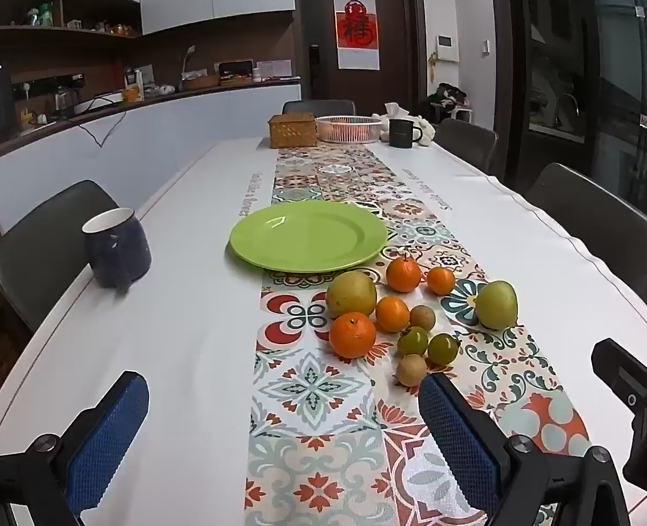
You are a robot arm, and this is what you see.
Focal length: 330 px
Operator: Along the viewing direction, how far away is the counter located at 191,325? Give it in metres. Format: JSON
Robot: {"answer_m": 0.321}
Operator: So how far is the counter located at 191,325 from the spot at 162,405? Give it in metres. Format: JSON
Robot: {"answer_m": 0.104}
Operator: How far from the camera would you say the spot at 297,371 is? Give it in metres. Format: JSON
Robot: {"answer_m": 0.272}
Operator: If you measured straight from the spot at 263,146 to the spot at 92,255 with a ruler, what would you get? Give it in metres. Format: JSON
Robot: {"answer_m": 0.862}
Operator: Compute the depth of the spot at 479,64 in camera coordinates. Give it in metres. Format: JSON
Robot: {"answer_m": 1.810}
